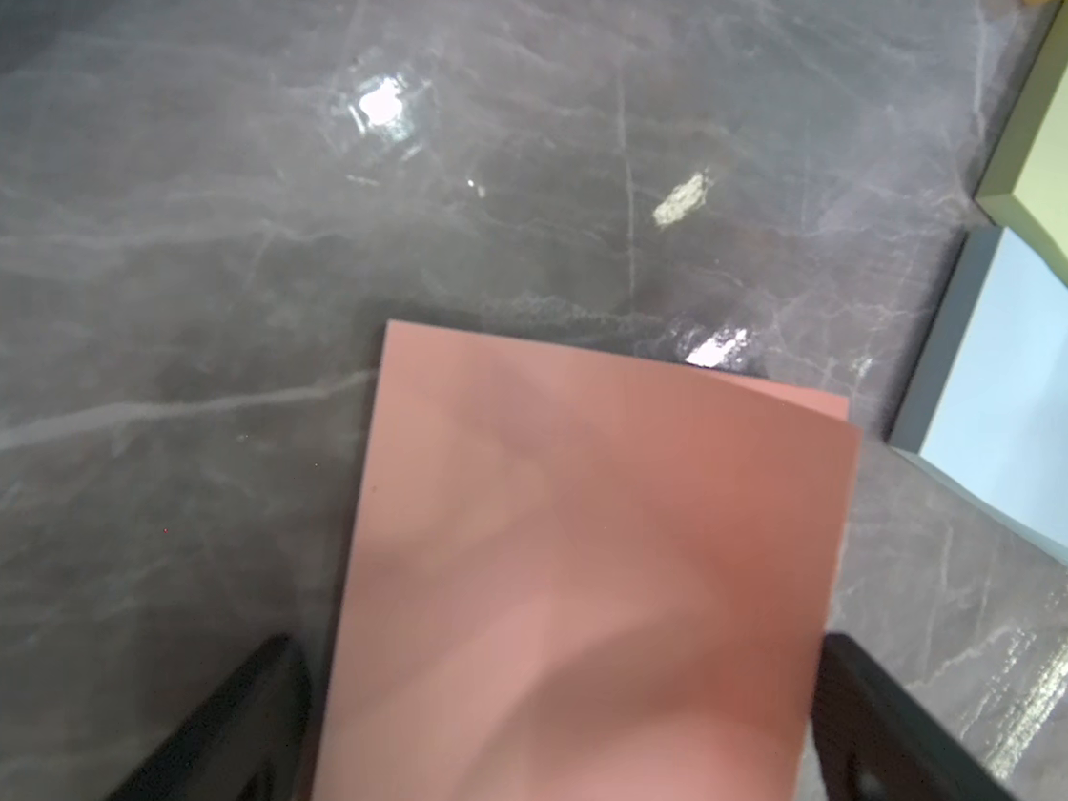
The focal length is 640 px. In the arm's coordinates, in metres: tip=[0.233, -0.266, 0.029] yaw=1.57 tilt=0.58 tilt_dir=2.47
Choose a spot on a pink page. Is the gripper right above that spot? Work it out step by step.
Pink page: at (591, 577)
Spot straight below the gripper: (543, 641)
Error right in the image: about 0.008 m
Error up in the image: about 0.009 m
Image right, in the arm's axes = (cos(yaw), sin(yaw)) = (cos(1.57), sin(1.57)) = (0.001, 1.000)
Image up, in the arm's axes = (-sin(yaw), cos(yaw)) = (-1.000, 0.001)
Move = error right * image right + error up * image up = 0.008 * (0.001, 1.000) + 0.009 * (-1.000, 0.001) = (-0.009, 0.008) m
Target = tip + move = (0.233, -0.266) + (-0.009, 0.008) = (0.224, -0.258) m
Length of the move = sqrt((-0.009)^2 + 0.008^2) = 0.012 m
Lined up (within 0.02 m)? 0.012 < 0.02, so yes
